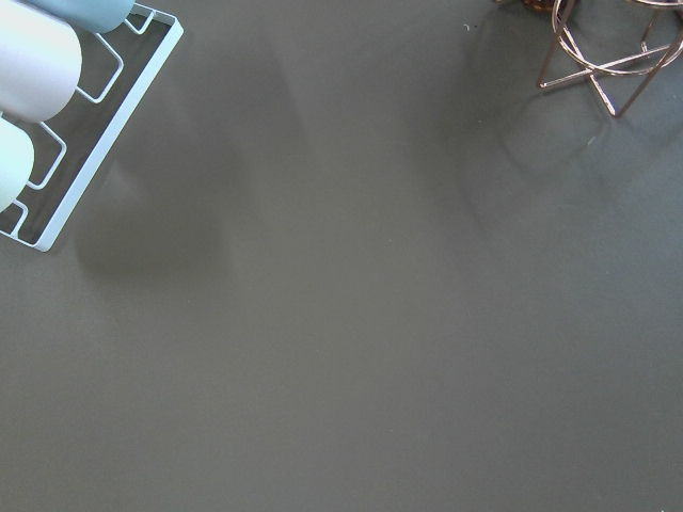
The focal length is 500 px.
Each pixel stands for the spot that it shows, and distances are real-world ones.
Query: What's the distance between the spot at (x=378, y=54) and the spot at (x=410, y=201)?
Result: 5.2 inches or so.
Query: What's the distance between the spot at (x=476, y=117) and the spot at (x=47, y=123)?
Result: 14.1 inches or so.
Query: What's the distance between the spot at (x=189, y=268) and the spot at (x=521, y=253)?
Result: 9.6 inches or so.
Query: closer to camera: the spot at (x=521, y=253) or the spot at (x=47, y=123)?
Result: Closer: the spot at (x=521, y=253)
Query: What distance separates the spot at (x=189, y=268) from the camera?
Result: I'd say 14.8 inches.
